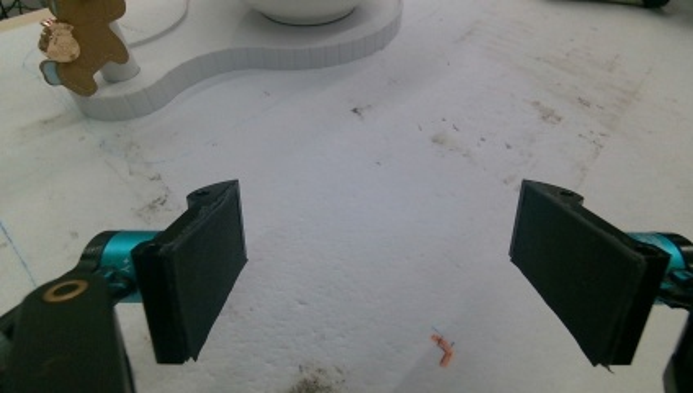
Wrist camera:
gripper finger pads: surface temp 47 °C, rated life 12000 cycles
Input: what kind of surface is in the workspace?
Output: A scuffed, stained white surface
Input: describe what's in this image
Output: An open gripper with two black finger pads is over a stained white surface, with a brown bear-shaped item and a white round object on a curved white platform near the top.
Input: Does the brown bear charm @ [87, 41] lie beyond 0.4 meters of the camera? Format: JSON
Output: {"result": false}
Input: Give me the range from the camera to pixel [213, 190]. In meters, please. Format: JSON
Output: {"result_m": 0.097}
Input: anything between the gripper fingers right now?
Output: No, nothing
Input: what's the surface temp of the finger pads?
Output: The finger pads' surface temp is 47 °C.
